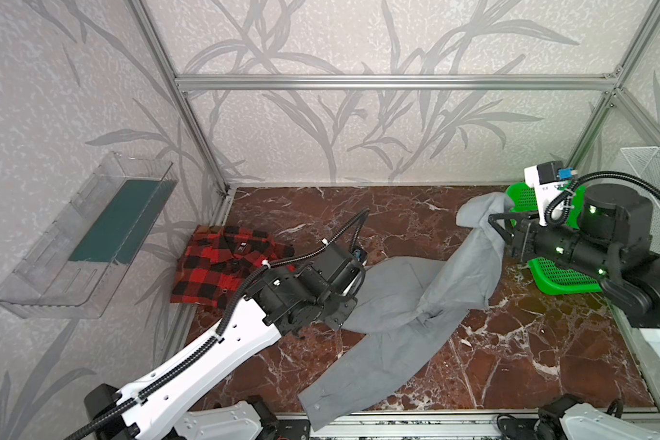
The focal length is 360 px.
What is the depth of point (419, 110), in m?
1.074
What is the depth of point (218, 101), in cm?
103.6
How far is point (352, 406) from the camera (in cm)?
80.3
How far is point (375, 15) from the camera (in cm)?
86.3
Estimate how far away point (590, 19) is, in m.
0.873
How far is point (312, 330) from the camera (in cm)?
91.8
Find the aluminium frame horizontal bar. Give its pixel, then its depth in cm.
(181, 80), 96.4 cm
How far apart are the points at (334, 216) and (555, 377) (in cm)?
75.7
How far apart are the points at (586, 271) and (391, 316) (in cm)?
49.8
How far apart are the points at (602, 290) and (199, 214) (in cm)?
112.1
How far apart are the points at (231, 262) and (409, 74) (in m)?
0.708
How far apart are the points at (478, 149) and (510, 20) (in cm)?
41.2
